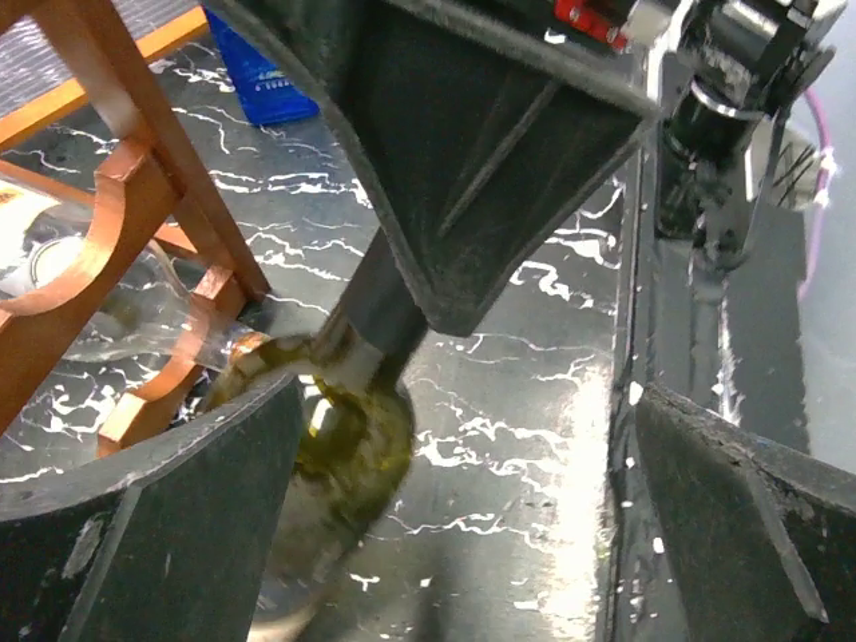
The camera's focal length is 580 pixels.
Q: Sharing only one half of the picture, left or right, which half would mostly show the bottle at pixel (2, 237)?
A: left
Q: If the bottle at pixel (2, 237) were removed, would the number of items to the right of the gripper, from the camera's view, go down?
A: no
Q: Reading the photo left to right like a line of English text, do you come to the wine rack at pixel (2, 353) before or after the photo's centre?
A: before
